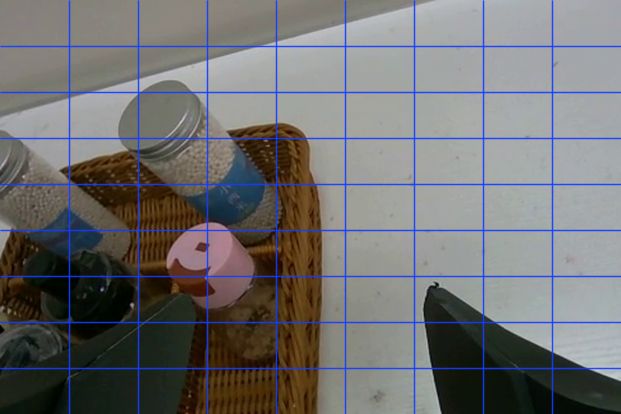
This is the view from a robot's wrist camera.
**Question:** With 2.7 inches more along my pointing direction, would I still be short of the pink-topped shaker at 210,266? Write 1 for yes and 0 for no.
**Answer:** 1

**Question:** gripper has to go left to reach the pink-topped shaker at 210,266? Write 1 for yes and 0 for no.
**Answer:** 1

